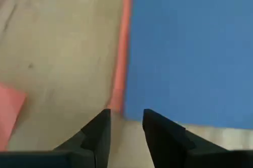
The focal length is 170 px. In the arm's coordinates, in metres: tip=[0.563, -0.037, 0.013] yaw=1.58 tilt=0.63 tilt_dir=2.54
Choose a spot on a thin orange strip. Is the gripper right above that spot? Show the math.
Thin orange strip: at (120, 65)
Where the gripper would land: (115, 118)
Gap right in the image ~ 0.003 m
Gap up in the image ~ 0.042 m
Image right, in the arm's axes = (cos(yaw), sin(yaw)) = (cos(1.58), sin(1.58)) = (-0.009, 1.000)
Image up, in the arm's axes = (-sin(yaw), cos(yaw)) = (-1.000, -0.009)
Move = gap right * image right + gap up * image up = 0.003 * (-0.009, 1.000) + 0.042 * (-1.000, -0.009) = (-0.042, 0.003) m
Goal = tip + move = (0.563, -0.037) + (-0.042, 0.003) = (0.521, -0.034) m
Distance to move = sqrt((-0.042)**2 + 0.003**2) = 0.042 m
Lined up (within 0.02 m)? 0.042 >= 0.02, so no
